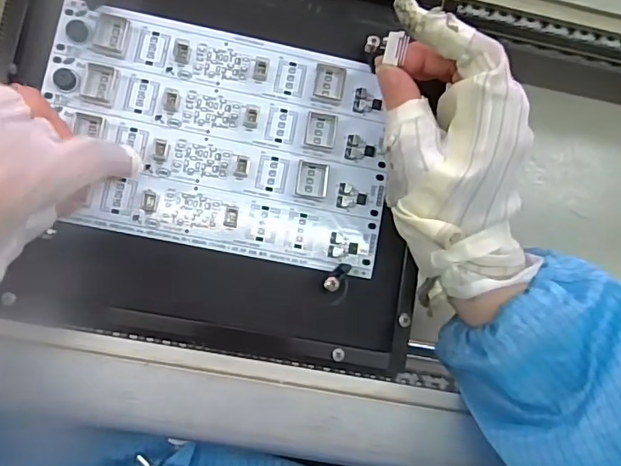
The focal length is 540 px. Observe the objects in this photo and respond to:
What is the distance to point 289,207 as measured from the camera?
32.0 centimetres

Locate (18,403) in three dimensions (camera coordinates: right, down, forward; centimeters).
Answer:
(-15.7, 9.1, 29.1)

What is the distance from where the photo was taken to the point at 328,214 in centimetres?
32.3

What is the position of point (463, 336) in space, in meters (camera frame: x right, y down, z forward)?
(0.081, 0.054, 0.301)

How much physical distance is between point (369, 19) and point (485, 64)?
0.320ft

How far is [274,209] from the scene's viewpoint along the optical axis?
0.319m

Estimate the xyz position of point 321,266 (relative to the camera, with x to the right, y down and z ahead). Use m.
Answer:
(0.006, 0.019, 0.321)

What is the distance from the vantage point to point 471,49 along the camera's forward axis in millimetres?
262

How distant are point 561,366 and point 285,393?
0.142 m

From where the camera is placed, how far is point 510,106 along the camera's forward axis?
0.855ft

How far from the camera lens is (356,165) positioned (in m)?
0.327

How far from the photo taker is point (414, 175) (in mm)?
272

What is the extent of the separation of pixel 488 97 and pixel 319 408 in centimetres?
18.8

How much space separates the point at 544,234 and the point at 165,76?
344 mm

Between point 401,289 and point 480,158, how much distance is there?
0.309 feet

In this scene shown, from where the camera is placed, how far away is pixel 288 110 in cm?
32.3

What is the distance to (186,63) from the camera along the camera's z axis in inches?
12.35

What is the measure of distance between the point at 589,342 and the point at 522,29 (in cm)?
20.7
